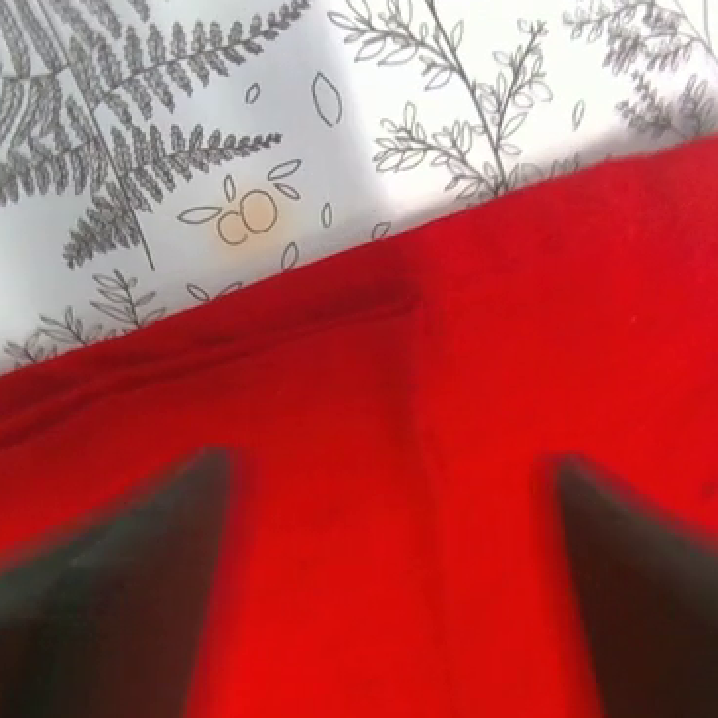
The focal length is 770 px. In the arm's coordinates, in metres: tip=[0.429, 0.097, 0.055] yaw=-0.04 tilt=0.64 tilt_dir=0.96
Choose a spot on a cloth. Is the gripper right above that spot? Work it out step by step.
Cloth: at (671, 317)
Going straight down, the gripper lands at: (326, 400)
Offset right in the picture ~ 0.096 m
Offset up in the picture ~ 0.013 m
Picture right, in the arm's axes = (cos(yaw), sin(yaw)) = (cos(-0.04), sin(-0.04)) = (0.999, -0.040)
Picture up, in the arm's axes = (-sin(yaw), cos(yaw)) = (0.040, 0.999)
Move = offset right * picture right + offset up * picture up = 0.096 * (0.999, -0.040) + 0.013 * (0.040, 0.999) = (0.096, 0.009) m
Goal = tip + move = (0.429, 0.097) + (0.096, 0.009) = (0.525, 0.106) m
Length of the move = sqrt(0.096**2 + 0.009**2) = 0.096 m
Lined up (within 0.02 m)? 0.096 >= 0.02, so no
